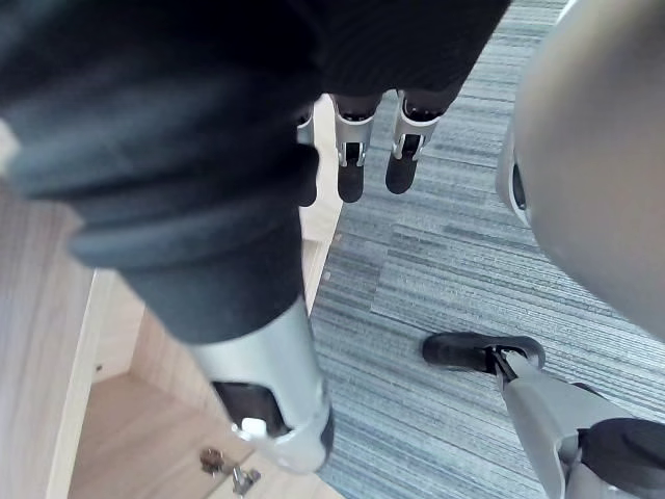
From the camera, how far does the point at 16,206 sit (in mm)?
248

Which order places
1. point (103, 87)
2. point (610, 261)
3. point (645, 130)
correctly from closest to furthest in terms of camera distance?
1. point (103, 87)
2. point (645, 130)
3. point (610, 261)

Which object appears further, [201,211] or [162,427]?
[162,427]

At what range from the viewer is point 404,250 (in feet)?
1.983

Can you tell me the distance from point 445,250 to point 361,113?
1.594 feet

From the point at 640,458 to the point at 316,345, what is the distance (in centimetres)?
50.2

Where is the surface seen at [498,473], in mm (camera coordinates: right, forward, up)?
(303, 543, -367)

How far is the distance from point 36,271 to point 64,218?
0.051 m

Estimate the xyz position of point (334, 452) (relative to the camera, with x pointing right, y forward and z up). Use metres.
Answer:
(0.022, 0.632, -0.384)

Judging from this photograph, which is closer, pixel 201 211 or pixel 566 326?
pixel 201 211

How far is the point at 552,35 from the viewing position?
133 millimetres

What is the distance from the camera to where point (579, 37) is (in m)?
0.115

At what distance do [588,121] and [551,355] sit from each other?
1.773ft

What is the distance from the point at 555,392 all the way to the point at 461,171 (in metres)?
0.384

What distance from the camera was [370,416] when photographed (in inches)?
24.19

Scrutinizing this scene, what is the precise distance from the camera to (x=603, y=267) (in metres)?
0.134

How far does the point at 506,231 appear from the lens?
0.550 m

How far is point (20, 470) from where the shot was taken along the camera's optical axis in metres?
0.248

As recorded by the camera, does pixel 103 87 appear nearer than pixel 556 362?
Yes

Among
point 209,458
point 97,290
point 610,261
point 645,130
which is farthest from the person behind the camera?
point 209,458

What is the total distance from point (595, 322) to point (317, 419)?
0.627 m

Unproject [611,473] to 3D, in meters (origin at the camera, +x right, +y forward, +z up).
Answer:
(0.208, 0.221, -0.153)

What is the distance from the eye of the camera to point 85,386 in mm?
243
